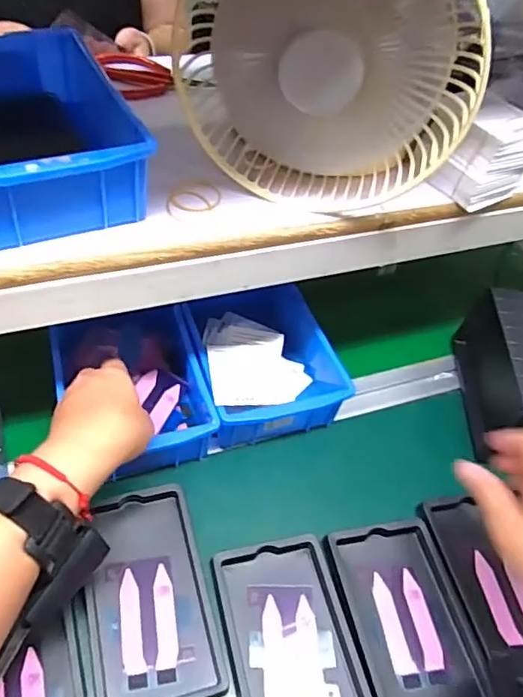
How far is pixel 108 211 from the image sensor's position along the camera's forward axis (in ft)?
1.18

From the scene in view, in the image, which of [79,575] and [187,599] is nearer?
[79,575]

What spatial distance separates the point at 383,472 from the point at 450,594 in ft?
0.41

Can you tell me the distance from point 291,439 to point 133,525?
0.18 metres

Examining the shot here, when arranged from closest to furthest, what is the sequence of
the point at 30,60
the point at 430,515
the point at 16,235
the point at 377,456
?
1. the point at 16,235
2. the point at 30,60
3. the point at 430,515
4. the point at 377,456

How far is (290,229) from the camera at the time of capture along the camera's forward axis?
40.8 cm

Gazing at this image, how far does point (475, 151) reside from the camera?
1.391 ft

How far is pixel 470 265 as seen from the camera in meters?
0.83

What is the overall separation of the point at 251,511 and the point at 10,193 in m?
0.34

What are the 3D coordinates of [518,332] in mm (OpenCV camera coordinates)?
(247, -17, 552)

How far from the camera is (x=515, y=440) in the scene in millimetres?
428

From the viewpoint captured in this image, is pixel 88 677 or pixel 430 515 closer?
pixel 88 677

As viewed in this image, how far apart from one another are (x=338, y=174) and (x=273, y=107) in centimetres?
7.3

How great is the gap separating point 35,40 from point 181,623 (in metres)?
0.48

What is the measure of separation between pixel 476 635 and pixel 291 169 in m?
0.39

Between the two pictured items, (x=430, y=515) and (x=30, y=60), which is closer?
(x=30, y=60)

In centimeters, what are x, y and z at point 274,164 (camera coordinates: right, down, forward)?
(1.0, -14.8, 43.7)

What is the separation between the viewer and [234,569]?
46.6 cm

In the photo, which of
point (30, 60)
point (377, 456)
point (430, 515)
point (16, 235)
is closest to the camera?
point (16, 235)

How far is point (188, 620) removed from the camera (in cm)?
43.8

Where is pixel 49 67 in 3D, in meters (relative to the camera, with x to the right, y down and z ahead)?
(-0.179, -0.237, 0.439)

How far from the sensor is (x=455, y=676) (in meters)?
0.44

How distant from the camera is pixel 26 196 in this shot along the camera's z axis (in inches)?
12.79
